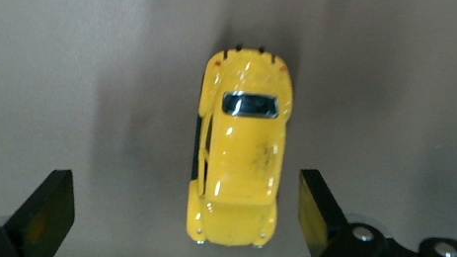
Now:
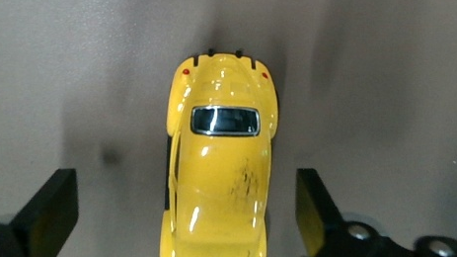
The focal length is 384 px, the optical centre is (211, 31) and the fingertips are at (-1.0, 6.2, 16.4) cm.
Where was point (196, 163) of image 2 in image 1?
[224, 138]
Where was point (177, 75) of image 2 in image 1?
[209, 66]
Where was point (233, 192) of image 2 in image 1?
[255, 162]
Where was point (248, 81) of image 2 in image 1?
[268, 73]
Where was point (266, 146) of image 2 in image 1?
[282, 127]
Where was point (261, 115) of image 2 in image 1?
[278, 102]
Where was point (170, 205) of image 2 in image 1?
[199, 173]
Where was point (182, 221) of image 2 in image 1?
[210, 185]
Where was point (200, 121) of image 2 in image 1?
[228, 105]
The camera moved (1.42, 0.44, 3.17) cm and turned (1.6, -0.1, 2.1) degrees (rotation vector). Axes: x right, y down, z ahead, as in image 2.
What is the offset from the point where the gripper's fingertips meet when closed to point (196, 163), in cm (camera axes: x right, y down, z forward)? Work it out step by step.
Same point in image 1: (224, 138)
Lens distortion: small
With the camera's turn undone = (224, 138) rotated by (-1.6, 0.1, -2.1) degrees = (229, 149)
Disparity in x = 229 - 196 = 33 px
Pixels from centre = 229 - 211 = 18 px
Depth = (focal length · move right - pixels from centre · move ahead) / disparity = (384 · 1.42 - 18 · 3.17) / 33 = (545.28 - 57.06) / 33 = 488.22 / 33 = 14.8 cm
Right of the camera = (x - centre x) · depth / focal length = (196 - 211) · 14.8 / 384 = -0.6 cm
Down from the camera = (y - centre y) · depth / focal length = (163 - 31) · 14.8 / 384 = 5.1 cm
From the fingertips = (right, down, depth) - fingertips = (-0.6, 5.1, 14.8) - (-1.0, 6.2, 16.4) = (0.4, -1.1, -1.6) cm
Would closing now pinch that exact spot? maybe
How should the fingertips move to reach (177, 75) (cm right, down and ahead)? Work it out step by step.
Same point in image 1: (209, 66)
Lens distortion: small
With the camera's turn undone = (209, 66) rotated by (-1.6, 0.1, -2.1) degrees = (211, 77)
Disparity in x = 211 - 177 = 34 px
Pixels from centre = 211 - 211 = 0 px
Depth = (focal length · move right - pixels from centre · move ahead) / disparity = (384 · 1.42 - 0 · 3.17) / 34 = (545.28 - 0) / 34 = 545.28 / 34 = 16.0 cm
Right of the camera = (x - centre x) · depth / focal length = (177 - 211) · 16.0 / 384 = -1.4 cm
Down from the camera = (y - centre y) · depth / focal length = (75 - 31) · 16.0 / 384 = 1.8 cm
From the fingertips = (right, down, depth) - fingertips = (-1.4, 1.8, 16.0) - (-1.0, 6.2, 16.4) = (-0.4, -4.4, -0.4) cm
Would closing now pinch that exact spot? no
